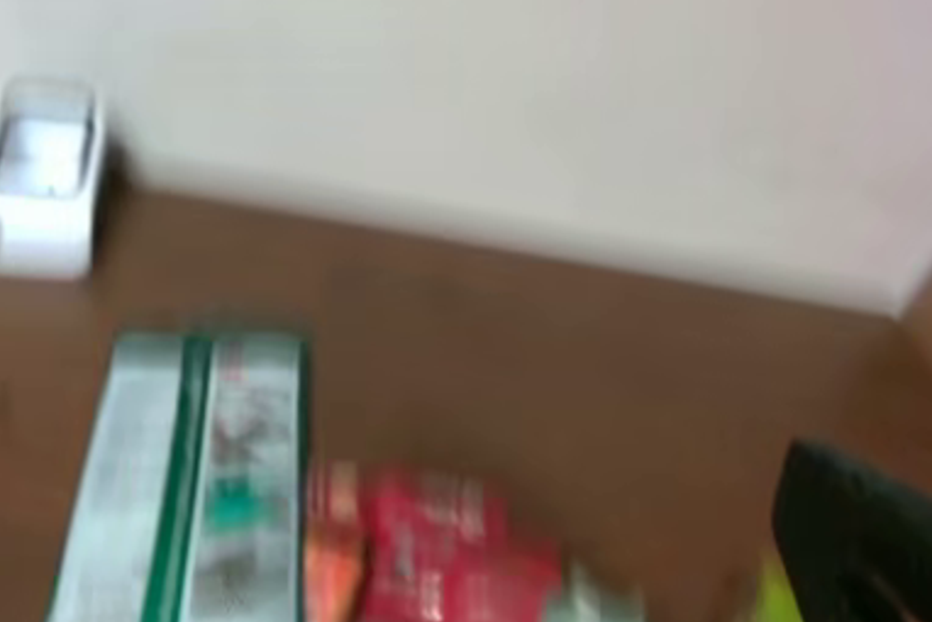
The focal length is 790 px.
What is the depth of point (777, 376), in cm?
67.3
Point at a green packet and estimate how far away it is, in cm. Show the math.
Pixel: (179, 576)
Edge pixels: (77, 500), (302, 505)
Apparent size = √((302 − 77)² + (505 − 500)²) = 225 px
True size ≈ 13.3 cm
Distance = focal length × true size ÷ apparent size = 790 × 13.3 ÷ 225 = 46.7 cm
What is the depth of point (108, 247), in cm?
66.0
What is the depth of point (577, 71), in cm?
64.8
